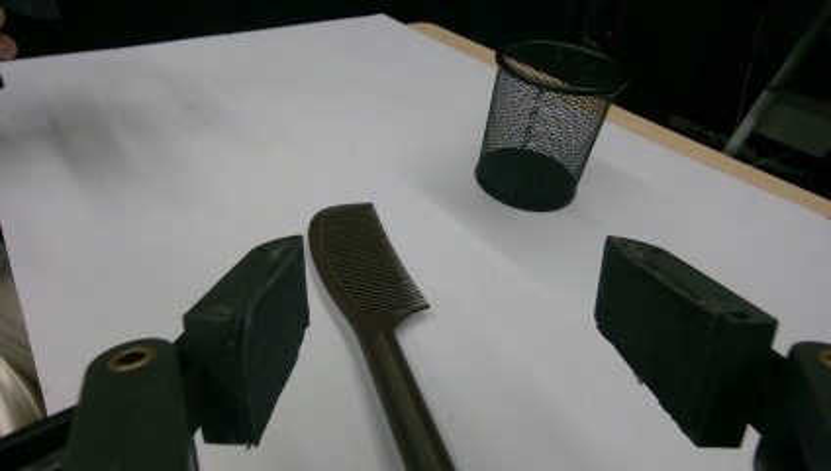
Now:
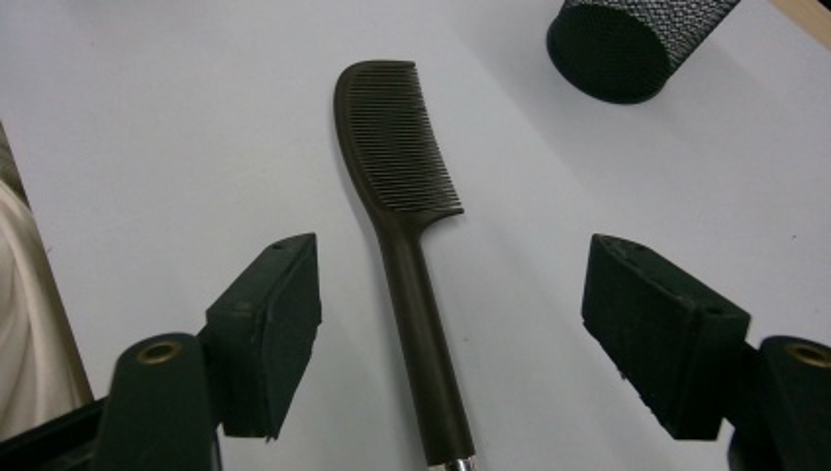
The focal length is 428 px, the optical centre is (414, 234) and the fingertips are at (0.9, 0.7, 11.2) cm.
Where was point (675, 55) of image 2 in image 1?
[575, 173]
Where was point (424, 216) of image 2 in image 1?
[396, 313]
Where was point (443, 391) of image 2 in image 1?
[428, 443]
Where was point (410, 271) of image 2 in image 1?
[387, 355]
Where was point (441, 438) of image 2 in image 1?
out of view
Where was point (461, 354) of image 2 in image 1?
[448, 429]
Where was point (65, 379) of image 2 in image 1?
out of view
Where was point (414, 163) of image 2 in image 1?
[382, 274]
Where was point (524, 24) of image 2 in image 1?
[455, 167]
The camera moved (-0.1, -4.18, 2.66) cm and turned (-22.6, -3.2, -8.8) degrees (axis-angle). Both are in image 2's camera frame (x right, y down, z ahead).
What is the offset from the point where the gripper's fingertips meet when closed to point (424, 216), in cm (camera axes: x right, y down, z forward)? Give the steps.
In image 1: (396, 313)
Lens distortion: small
With the camera's turn undone = (396, 313) rotated by (22.6, 3.2, 8.8) degrees = (421, 141)
Shift in y = 141 - 216 = -75 px
Pixels from centre = 141 - 234 = -93 px
Depth = (focal length × move down - pixels from centre × move ahead) / shift = (428 × (-4.18) - (-93) × 2.66) / (-75) = (-1789.04 - (-247.38)) / (-75) = -1541.66 / (-75) = 20.6 cm
Right of the camera = (x - centre x) × depth / focal length = (424 - 414) × 20.6 / 428 = 0.5 cm
Down from the camera = (y - centre y) × depth / focal length = (216 - 234) × 20.6 / 428 = -0.9 cm
From the fingertips = (right, down, depth) - fingertips = (0.5, -0.9, 20.6) - (0.9, 0.7, 11.2) = (-0.4, -1.6, 9.4) cm
Between the fingers? no
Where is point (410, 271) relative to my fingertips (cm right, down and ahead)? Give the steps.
In image 1: (387, 355)
Lens distortion: small
With the camera's turn undone = (387, 355) rotated by (22.6, 3.2, 8.8) degrees = (407, 180)
Shift in y = 180 - 271 = -91 px
Pixels from centre = 180 - 234 = -54 px
Depth = (focal length × move down - pixels from centre × move ahead) / shift = (428 × (-4.18) - (-54) × 2.66) / (-91) = (-1789.04 - (-143.64)) / (-91) = -1645.4 / (-91) = 18.1 cm
Right of the camera = (x - centre x) × depth / focal length = (410 - 414) × 18.1 / 428 = -0.2 cm
Down from the camera = (y - centre y) × depth / focal length = (271 - 234) × 18.1 / 428 = 1.6 cm
From the fingertips = (right, down, depth) - fingertips = (-0.2, 1.6, 18.1) - (0.9, 0.7, 11.2) = (-1.1, 0.9, 6.9) cm
Between the fingers? no
